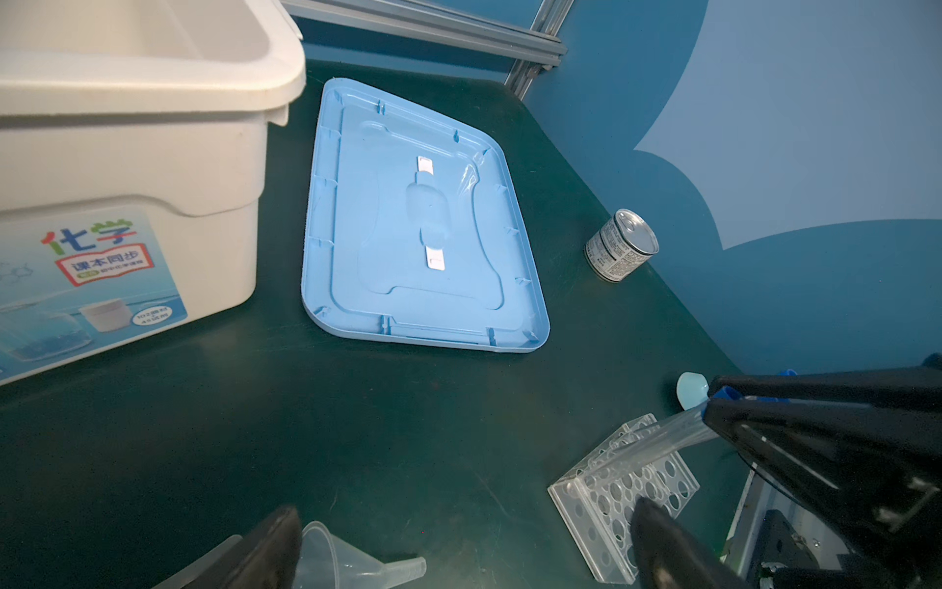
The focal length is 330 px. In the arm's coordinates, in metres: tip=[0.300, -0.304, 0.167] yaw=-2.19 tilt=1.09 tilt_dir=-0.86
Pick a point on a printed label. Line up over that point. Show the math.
Printed label: at (86, 283)
Spot straight below the gripper: (360, 542)
Gap right in the image ≈ -0.146 m
Gap up in the image ≈ 0.088 m
Image right, in the arm's axes = (cos(yaw), sin(yaw)) = (cos(-2.19), sin(-2.19)) = (-0.580, -0.814)
Image up, in the arm's axes = (-sin(yaw), cos(yaw)) = (0.814, -0.580)
Move = gap right × image right + gap up × image up = -0.146 × (-0.580, -0.814) + 0.088 × (0.814, -0.580) = (0.156, 0.068) m
Target = tip + move = (0.300, -0.304) + (0.156, 0.068) = (0.456, -0.236) m
Length of the move = √(0.156² + 0.068²) = 0.170 m
Lined up already (within 0.02 m)? 0.170 ≥ 0.02, so no
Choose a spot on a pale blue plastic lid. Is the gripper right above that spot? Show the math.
Pale blue plastic lid: at (413, 209)
Spot straight below the gripper: (360, 542)
Gap right in the image ≈ 0.010 m
Gap up in the image ≈ 0.289 m
Image right, in the arm's axes = (cos(yaw), sin(yaw)) = (cos(-2.19), sin(-2.19)) = (-0.580, -0.814)
Image up, in the arm's axes = (-sin(yaw), cos(yaw)) = (0.814, -0.580)
Move = gap right × image right + gap up × image up = 0.010 × (-0.580, -0.814) + 0.289 × (0.814, -0.580) = (0.229, -0.176) m
Target = tip + move = (0.300, -0.304) + (0.229, -0.176) = (0.529, -0.480) m
Length of the move = √(0.229² + (-0.176)²) = 0.289 m
Lined up (within 0.02 m)? 0.289 ≥ 0.02, so no
